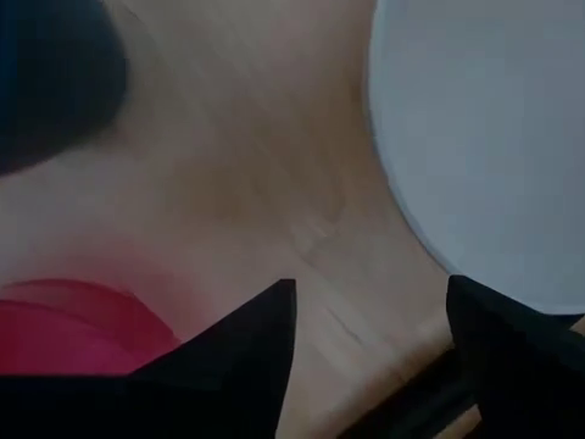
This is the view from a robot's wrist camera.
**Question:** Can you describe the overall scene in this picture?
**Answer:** A dim view looks down on a light wood-coloured surface, with two black gripper fingers reaching in from the bottom. A pale, round-edged item is at the right, a pinkish-red rounded item is at the lower left, and a dark, rounded item is at the upper left.

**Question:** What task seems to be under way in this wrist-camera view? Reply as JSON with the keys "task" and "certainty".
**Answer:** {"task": "moving or sorting dishes on a tabletop", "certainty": "low"}

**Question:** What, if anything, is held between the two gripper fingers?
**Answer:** Nothing; the gap looks empty.

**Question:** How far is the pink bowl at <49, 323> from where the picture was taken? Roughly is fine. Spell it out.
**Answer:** Eighteen centimetres.

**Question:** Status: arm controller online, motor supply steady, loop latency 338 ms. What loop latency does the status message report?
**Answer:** 338 ms

